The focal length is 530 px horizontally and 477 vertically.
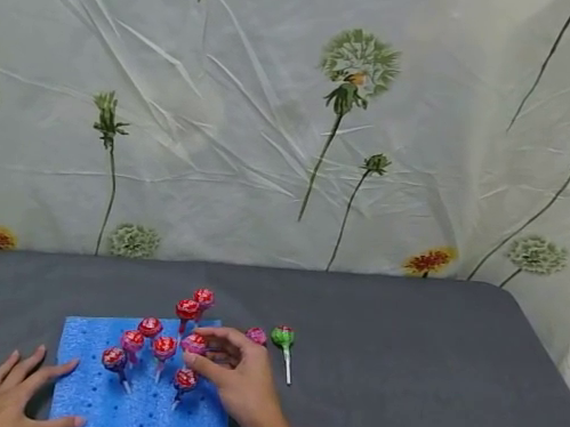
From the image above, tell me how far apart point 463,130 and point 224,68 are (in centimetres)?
28.8

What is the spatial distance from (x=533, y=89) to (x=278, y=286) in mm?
420

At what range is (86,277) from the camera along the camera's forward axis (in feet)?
2.272

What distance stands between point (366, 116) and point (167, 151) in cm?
23.8

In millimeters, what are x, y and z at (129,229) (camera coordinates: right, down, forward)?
(-210, 24, 705)

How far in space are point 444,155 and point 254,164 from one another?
228mm

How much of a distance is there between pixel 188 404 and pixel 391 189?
1.241 feet

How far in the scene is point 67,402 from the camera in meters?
0.539

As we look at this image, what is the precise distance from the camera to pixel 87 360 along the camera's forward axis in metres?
0.580

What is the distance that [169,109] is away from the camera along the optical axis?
0.591m

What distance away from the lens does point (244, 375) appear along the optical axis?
0.529 meters

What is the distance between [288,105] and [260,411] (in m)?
0.359

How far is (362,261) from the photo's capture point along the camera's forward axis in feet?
2.605

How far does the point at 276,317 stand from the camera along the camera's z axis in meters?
0.711

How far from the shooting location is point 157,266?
0.741 meters

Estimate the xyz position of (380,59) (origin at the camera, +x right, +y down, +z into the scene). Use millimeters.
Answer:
(99, -180, 577)

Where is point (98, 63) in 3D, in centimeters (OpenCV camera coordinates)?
(-19.7, -17.6, 54.1)

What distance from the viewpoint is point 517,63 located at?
0.633 metres
